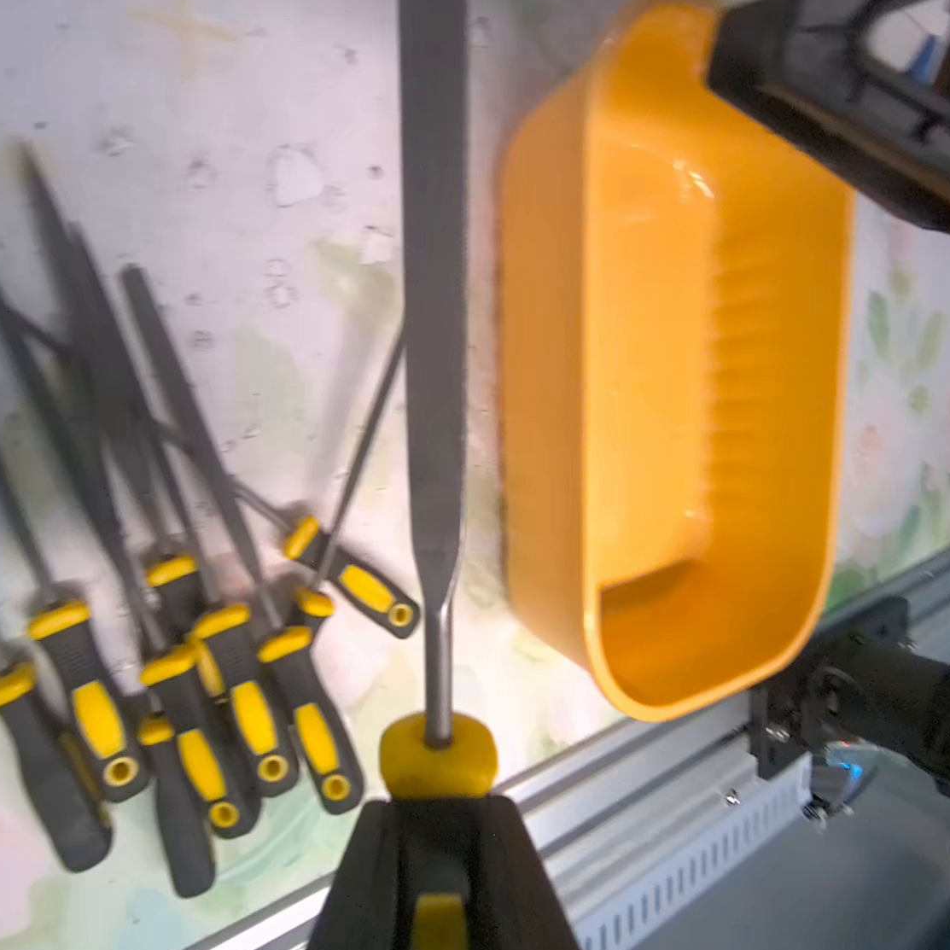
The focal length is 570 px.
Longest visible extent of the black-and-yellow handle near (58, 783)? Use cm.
I'd say 6.1 cm.

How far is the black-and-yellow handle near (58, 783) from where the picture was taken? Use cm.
Roughly 16.6 cm from the viewpoint.

